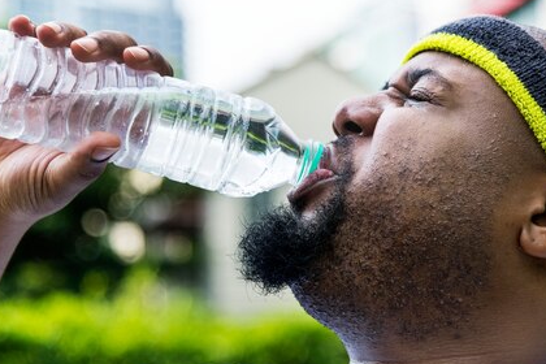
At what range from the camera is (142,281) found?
38.9ft

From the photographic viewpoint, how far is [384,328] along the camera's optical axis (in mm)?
1672

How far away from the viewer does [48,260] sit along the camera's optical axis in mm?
13897

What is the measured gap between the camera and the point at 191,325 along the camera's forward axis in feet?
22.9

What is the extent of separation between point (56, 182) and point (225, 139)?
532mm

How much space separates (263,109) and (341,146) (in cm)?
38

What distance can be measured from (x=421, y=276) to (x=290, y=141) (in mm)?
553

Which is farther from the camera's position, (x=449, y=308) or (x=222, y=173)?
(x=222, y=173)

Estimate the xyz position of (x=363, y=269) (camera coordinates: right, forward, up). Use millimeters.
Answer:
(158, 1645, -154)

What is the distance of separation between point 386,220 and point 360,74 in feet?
44.5

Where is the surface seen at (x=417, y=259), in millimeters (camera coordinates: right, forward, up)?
(251, 1627, -134)

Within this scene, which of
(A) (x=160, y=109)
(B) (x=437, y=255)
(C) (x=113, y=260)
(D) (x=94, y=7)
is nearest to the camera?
(B) (x=437, y=255)

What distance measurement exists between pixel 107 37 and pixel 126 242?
1330cm

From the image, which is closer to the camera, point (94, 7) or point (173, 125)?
point (173, 125)

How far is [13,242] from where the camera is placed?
190 centimetres

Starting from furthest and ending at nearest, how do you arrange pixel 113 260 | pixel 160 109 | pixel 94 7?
pixel 94 7, pixel 113 260, pixel 160 109

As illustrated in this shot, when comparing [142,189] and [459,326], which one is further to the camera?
[142,189]

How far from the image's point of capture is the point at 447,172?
65.4 inches

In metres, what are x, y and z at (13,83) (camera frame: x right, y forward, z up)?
(-0.52, 1.88, 0.20)

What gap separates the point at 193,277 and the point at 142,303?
8287 mm

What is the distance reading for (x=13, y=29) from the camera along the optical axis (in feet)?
5.88

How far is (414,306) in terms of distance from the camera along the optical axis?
1643mm

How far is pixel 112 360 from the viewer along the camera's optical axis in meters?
6.52
